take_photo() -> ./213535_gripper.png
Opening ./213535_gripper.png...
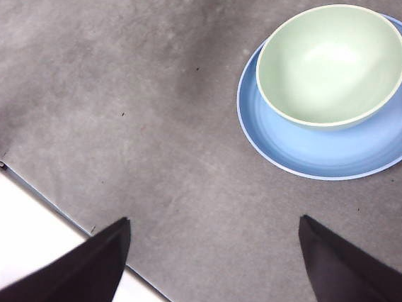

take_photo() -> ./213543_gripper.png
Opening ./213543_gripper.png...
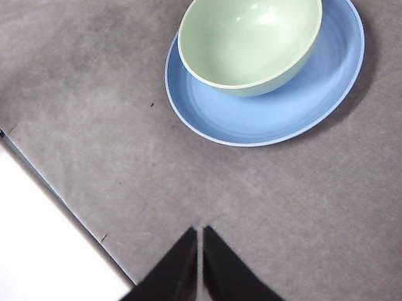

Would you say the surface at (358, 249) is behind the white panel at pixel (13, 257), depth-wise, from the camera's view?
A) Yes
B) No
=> B
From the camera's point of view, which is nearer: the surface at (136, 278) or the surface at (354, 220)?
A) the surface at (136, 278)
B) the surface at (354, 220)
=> B
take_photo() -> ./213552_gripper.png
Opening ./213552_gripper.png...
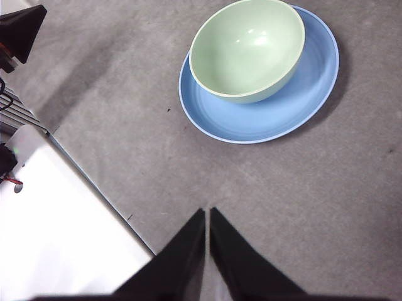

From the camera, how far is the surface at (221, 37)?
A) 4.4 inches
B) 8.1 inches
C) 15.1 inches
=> C
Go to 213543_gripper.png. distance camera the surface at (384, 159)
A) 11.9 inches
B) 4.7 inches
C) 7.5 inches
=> A
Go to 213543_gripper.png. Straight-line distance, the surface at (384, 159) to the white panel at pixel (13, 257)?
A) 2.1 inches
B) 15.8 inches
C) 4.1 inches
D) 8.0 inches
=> B
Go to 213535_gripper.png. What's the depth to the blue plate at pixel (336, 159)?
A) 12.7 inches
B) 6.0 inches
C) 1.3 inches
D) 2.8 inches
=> A
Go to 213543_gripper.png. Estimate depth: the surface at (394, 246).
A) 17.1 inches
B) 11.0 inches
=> B
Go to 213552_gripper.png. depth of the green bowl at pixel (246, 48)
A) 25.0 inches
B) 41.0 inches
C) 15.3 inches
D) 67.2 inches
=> C
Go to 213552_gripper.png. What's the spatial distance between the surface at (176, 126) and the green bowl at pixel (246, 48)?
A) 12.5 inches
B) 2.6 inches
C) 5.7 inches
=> C
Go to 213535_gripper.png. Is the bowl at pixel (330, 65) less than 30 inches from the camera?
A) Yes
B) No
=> A
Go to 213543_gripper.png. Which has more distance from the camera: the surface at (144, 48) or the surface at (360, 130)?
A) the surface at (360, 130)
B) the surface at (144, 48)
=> B
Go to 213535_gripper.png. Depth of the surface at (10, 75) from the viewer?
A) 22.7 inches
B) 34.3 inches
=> A
